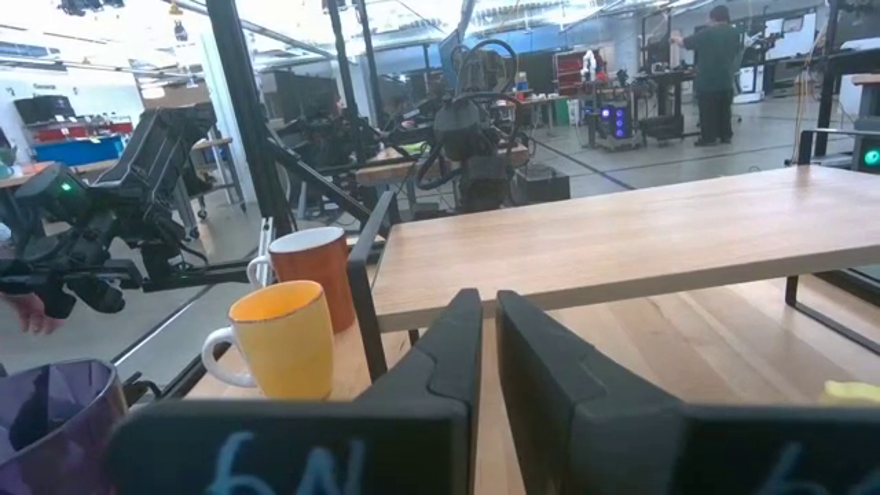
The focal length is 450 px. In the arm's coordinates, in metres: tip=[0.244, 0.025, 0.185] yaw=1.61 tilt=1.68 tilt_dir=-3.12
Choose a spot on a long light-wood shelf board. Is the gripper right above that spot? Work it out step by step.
Long light-wood shelf board: at (618, 248)
Where the gripper would land: below the image
Gap right in the image: about 0.102 m
Gap up in the image: about 0.184 m
Image right, in the arm's axes = (cos(yaw), sin(yaw)) = (cos(1.61), sin(1.61)) = (-0.039, 0.999)
Image up, in the arm's axes = (-sin(yaw), cos(yaw)) = (-0.999, -0.039)
Move = gap right * image right + gap up * image up = 0.102 * (-0.039, 0.999) + 0.184 * (-0.999, -0.039) = (-0.188, 0.095) m
Goal = tip + move = (0.244, 0.025) + (-0.188, 0.095) = (0.056, 0.120) m
Distance to move = sqrt((-0.188)^2 + 0.095^2) = 0.211 m
Lined up (within 0.02 m)? 0.211 >= 0.02, so no
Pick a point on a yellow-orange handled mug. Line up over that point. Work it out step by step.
Yellow-orange handled mug: at (282, 340)
Where the gripper would land: below the image
Gap right in the image: about -0.163 m
Gap up in the image: about 0.250 m
Image right, in the arm's axes = (cos(yaw), sin(yaw)) = (cos(1.61), sin(1.61)) = (-0.039, 0.999)
Image up, in the arm's axes = (-sin(yaw), cos(yaw)) = (-0.999, -0.039)
Move = gap right * image right + gap up * image up = -0.163 * (-0.039, 0.999) + 0.250 * (-0.999, -0.039) = (-0.243, -0.173) m
Goal = tip + move = (0.244, 0.025) + (-0.243, -0.173) = (0.001, -0.148) m
Distance to move = sqrt((-0.243)^2 + (-0.173)^2) = 0.298 m
Lined up already (within 0.02 m)? 0.298 >= 0.02, so no
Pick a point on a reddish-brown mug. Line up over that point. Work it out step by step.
Reddish-brown mug: at (311, 260)
Where the gripper would land: below the image
Gap right in the image: about -0.171 m
Gap up in the image: about 0.389 m
Image right, in the arm's axes = (cos(yaw), sin(yaw)) = (cos(1.61), sin(1.61)) = (-0.039, 0.999)
Image up, in the arm's axes = (-sin(yaw), cos(yaw)) = (-0.999, -0.039)
Move = gap right * image right + gap up * image up = -0.171 * (-0.039, 0.999) + 0.389 * (-0.999, -0.039) = (-0.382, -0.186) m
Goal = tip + move = (0.244, 0.025) + (-0.382, -0.186) = (-0.138, -0.161) m
Distance to move = sqrt((-0.382)^2 + (-0.186)^2) = 0.425 m
Lined up already (within 0.02 m)? 0.425 >= 0.02, so no
